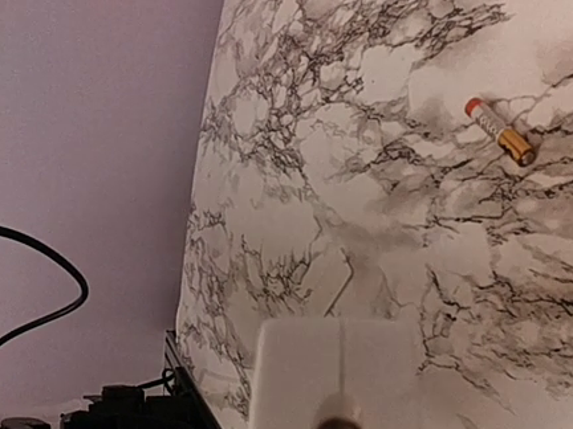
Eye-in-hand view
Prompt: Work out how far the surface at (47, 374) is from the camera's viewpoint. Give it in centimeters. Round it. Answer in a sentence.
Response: Seen from the camera, the surface at (47, 374) lies at a depth of 67cm.

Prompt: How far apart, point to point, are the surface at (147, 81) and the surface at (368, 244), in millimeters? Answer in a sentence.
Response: From the surface at (147, 81) to the surface at (368, 244) it is 556mm.

